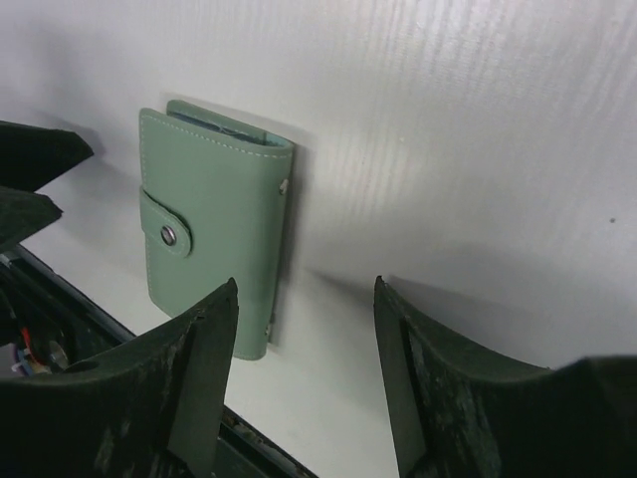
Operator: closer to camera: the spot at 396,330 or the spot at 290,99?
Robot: the spot at 396,330
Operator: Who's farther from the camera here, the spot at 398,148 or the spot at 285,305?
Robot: the spot at 285,305
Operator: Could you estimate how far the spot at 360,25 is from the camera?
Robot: approx. 0.125 m
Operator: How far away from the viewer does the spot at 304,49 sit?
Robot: approx. 0.138 m
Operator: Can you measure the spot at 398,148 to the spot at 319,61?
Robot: approx. 0.042 m
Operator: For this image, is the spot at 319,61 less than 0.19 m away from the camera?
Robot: yes
